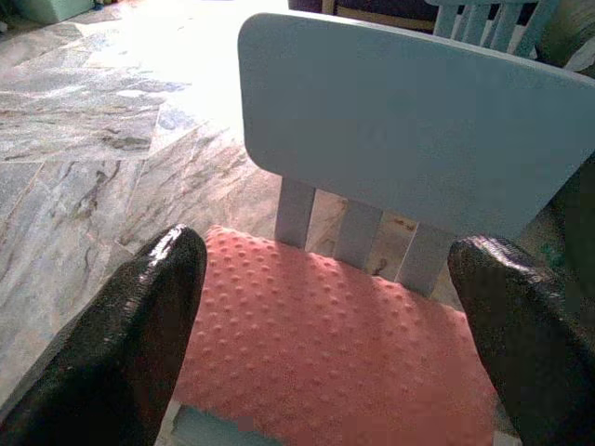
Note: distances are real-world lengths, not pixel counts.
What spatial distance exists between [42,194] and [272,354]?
3.368 ft

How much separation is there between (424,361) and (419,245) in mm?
139

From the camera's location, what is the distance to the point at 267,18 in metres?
0.399

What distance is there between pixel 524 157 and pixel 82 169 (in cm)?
122.2

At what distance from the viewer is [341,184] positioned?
465 millimetres

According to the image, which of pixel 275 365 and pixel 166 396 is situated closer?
pixel 166 396

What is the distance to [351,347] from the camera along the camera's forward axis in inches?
16.68

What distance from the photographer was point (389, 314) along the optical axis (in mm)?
457

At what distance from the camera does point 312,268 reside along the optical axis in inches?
19.85

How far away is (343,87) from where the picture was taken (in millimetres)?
400

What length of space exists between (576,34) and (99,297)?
1.321m

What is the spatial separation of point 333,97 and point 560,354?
381 millimetres

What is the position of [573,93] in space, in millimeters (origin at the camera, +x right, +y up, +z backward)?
(239, 113, -326)

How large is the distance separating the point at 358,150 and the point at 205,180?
81.2cm

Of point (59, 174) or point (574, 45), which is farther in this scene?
point (59, 174)

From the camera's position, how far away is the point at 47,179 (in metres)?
1.152

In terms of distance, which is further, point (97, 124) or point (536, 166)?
point (97, 124)

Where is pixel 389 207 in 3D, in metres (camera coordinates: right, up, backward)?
(0.110, 0.018, -0.456)

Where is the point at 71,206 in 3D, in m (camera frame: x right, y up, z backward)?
(-0.652, 0.047, -1.083)

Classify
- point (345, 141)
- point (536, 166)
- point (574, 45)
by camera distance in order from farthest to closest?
point (574, 45)
point (345, 141)
point (536, 166)

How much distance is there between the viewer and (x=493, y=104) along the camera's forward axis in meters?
0.353

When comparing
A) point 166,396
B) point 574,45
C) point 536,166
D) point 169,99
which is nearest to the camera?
point 166,396

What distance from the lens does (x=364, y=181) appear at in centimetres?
45.1
